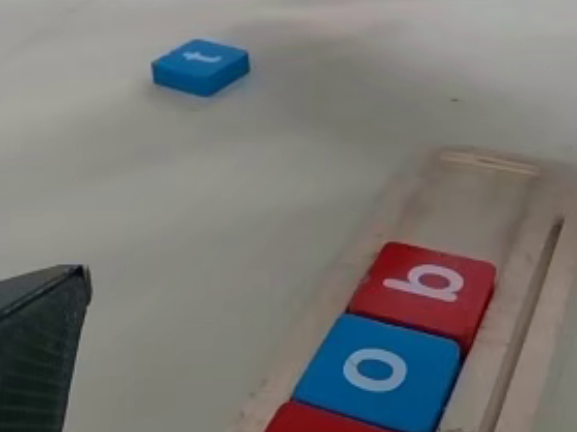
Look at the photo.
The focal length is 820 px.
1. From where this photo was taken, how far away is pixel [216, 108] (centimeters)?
about 31.4 centimeters
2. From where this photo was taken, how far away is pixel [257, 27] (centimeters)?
about 37.8 centimeters
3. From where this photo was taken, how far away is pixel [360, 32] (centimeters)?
about 36.4 centimeters
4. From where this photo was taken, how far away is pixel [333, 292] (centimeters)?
about 20.5 centimeters
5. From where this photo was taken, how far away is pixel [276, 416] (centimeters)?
about 16.1 centimeters
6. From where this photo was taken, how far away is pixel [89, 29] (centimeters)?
about 39.2 centimeters
